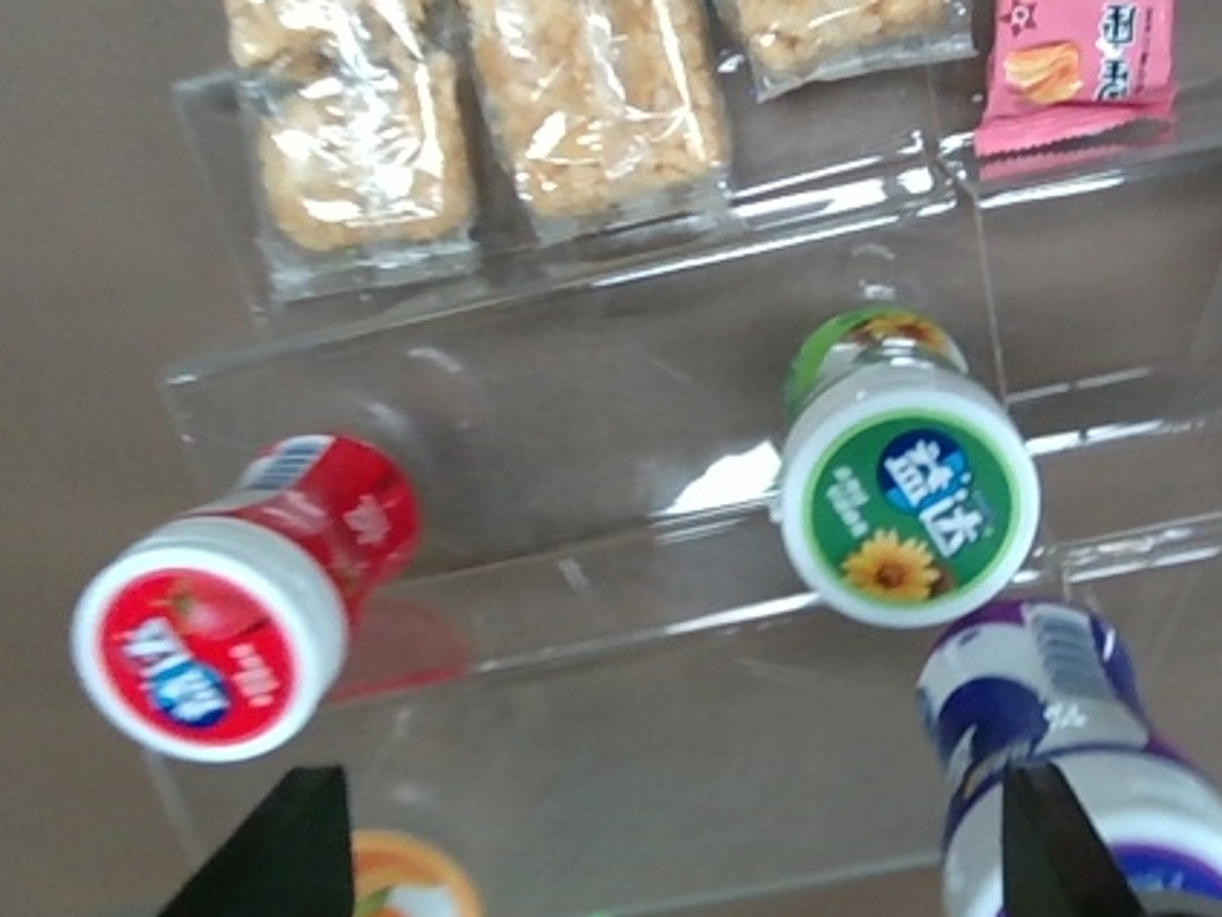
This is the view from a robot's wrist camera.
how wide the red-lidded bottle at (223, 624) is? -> 2.0 inches
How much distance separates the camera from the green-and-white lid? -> 9.1 inches
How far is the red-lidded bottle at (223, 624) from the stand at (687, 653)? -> 6.1 inches
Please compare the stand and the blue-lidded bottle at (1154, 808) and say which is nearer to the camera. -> the blue-lidded bottle
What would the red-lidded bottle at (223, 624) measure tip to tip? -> 3.7 inches
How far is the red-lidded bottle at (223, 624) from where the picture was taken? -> 9.5 inches
